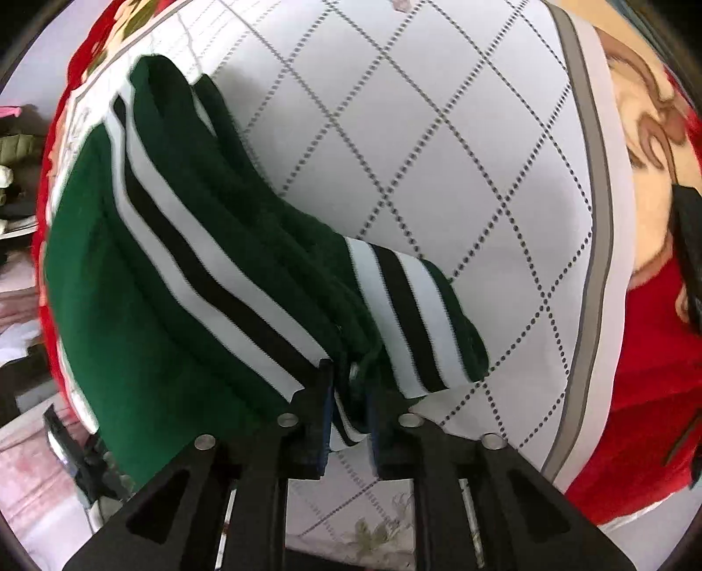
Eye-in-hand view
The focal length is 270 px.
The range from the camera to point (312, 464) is 0.06m.
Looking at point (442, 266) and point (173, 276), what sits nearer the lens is point (173, 276).
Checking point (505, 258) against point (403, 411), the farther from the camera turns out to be point (505, 258).
